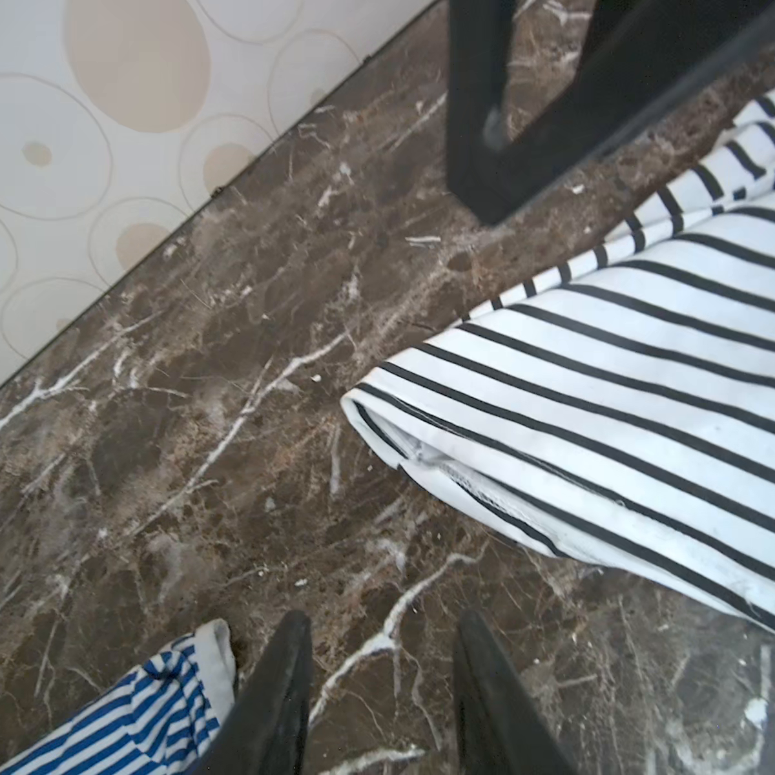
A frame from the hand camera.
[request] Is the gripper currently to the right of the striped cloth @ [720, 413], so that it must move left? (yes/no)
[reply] no
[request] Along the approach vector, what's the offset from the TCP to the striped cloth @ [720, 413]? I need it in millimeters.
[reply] 109 millimeters more.
